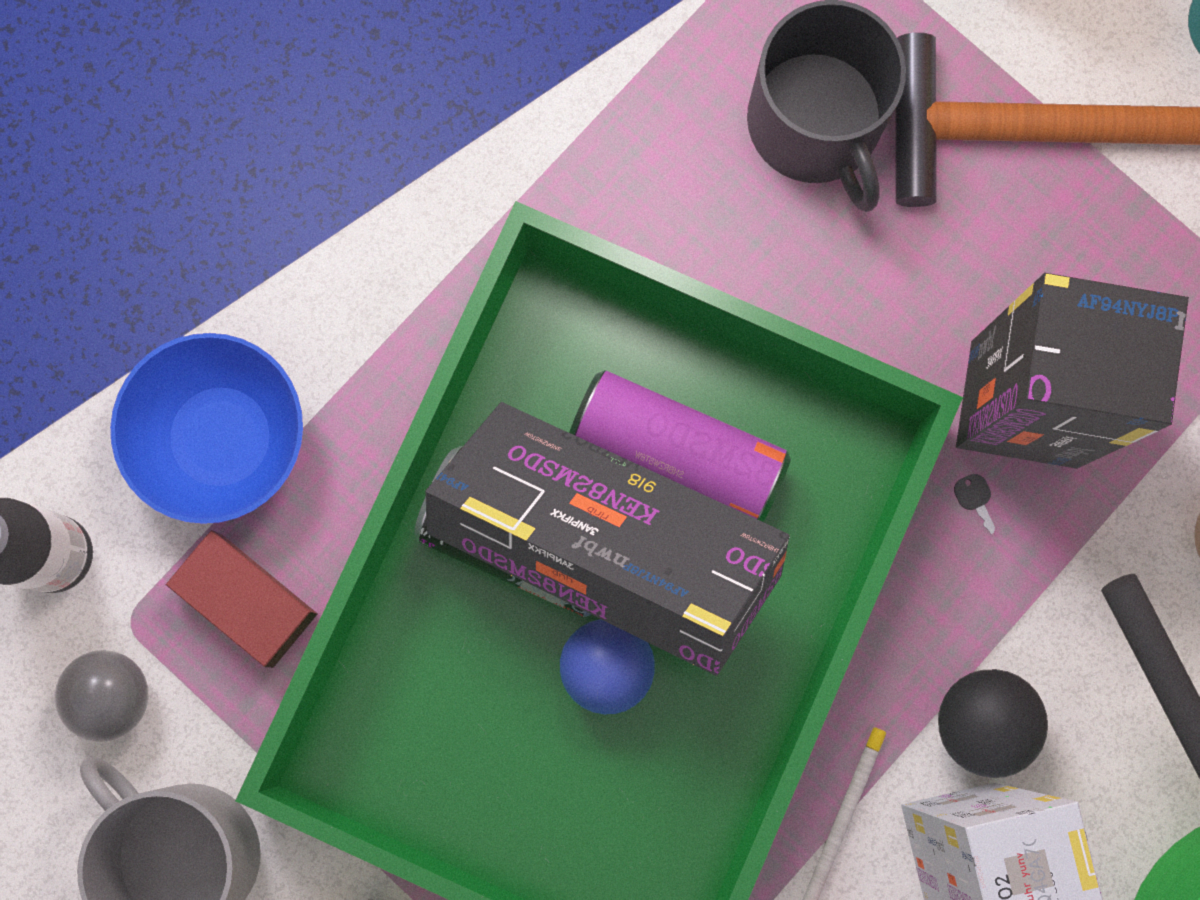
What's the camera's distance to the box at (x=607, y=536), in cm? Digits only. 106.7
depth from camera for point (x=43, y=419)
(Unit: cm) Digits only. 193.4
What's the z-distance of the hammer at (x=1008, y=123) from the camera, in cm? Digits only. 119.3
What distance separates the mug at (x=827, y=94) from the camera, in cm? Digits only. 121.6
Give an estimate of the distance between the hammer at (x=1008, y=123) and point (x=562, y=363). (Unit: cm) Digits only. 32.9
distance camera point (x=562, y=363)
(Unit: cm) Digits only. 119.3
